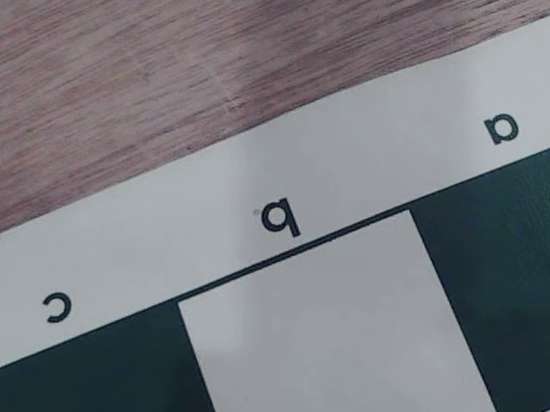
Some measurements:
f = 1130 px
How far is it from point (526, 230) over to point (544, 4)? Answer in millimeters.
41mm
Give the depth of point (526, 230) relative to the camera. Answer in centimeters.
16.4cm
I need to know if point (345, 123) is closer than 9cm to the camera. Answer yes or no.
no
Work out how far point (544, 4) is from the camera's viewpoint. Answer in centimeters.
18.0cm
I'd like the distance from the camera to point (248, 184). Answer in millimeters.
176mm
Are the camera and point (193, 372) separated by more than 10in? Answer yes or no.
no
